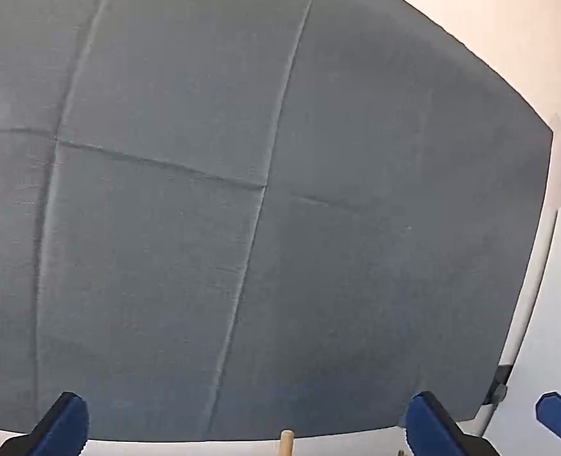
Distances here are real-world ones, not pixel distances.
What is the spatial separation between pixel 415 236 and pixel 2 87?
49.9 centimetres

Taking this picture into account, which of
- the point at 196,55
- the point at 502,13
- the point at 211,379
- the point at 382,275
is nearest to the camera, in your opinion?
the point at 196,55

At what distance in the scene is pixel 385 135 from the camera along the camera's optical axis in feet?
1.511

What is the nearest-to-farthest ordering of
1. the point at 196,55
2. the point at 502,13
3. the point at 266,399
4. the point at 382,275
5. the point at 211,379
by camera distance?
the point at 196,55
the point at 211,379
the point at 266,399
the point at 382,275
the point at 502,13

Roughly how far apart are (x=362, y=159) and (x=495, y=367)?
0.543 meters

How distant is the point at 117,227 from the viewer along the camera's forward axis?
339 mm

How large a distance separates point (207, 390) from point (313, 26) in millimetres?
419

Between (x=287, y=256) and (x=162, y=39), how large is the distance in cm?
25.6

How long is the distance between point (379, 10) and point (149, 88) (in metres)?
0.298

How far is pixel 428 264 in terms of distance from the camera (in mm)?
527

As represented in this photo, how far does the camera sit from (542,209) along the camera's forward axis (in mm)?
675

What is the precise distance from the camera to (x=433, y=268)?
1.750ft

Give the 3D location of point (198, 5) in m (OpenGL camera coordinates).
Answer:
(-0.074, 0.222, -0.342)

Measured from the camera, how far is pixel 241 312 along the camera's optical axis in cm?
40.7

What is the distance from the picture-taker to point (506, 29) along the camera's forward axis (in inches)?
21.95

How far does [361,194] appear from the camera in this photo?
45.5 centimetres

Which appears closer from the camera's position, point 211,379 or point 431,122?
point 211,379

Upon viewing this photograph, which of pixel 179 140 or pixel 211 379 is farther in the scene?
pixel 211 379

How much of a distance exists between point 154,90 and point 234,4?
0.410 ft

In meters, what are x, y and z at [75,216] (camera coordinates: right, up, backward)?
(-0.181, 0.015, -0.319)

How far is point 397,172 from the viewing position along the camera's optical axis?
18.74 inches

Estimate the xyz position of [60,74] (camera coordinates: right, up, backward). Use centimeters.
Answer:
(-18.9, 14.4, -29.6)

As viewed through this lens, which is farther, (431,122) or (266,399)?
(431,122)
